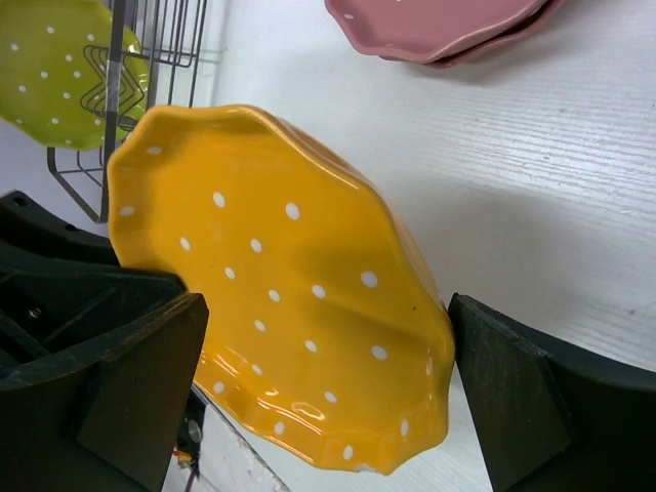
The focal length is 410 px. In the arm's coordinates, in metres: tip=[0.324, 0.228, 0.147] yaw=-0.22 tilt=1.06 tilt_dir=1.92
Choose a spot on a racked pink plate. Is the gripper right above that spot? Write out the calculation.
Racked pink plate: at (420, 31)
Where the gripper would land: (348, 296)
Gap right in the picture ≈ -0.025 m, ignoring height (the point only appears right of the landing spot because of the viewpoint)
Gap up in the picture ≈ 0.146 m
Picture right, in the arm's axes = (cos(yaw), sin(yaw)) = (cos(-0.22), sin(-0.22)) = (0.976, -0.218)
Picture up, in the arm's axes = (-sin(yaw), cos(yaw)) = (0.218, 0.976)
Move = gap right · picture right + gap up · picture up = -0.025 · (0.976, -0.218) + 0.146 · (0.218, 0.976) = (0.007, 0.148) m
Target = tip + move = (0.324, 0.228) + (0.007, 0.148) = (0.331, 0.376) m
Distance to move = √(0.007² + 0.148²) = 0.148 m
Lined up (within 0.02 m)? 0.148 ≥ 0.02, so no
